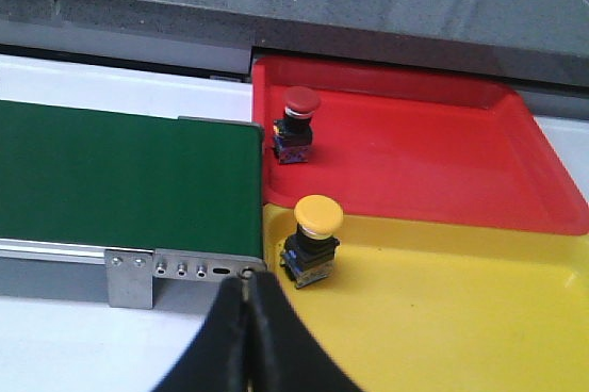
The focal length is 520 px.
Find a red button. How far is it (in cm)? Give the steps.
Pixel: (301, 99)
Endpoints: (284, 100), (320, 100)
Apparent size = 320 - 284 = 36 px
Actual size ≈ 3.4 cm
Distance from the camera = focal length × actual size / apparent size = 520 × 3.4 / 36 = 49.1 cm
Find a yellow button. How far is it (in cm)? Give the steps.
Pixel: (317, 212)
Endpoints: (302, 198), (334, 230)
Apparent size = √((334 - 302)² + (230 - 198)²) = 45 px
Actual size ≈ 3.6 cm
Distance from the camera = focal length × actual size / apparent size = 520 × 3.6 / 45 = 41.6 cm
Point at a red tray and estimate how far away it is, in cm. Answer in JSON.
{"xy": [412, 145], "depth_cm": 58.5}
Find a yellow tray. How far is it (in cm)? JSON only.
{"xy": [457, 324], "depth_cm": 42.5}
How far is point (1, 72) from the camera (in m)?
0.598
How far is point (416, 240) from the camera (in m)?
0.469
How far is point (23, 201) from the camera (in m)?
0.381
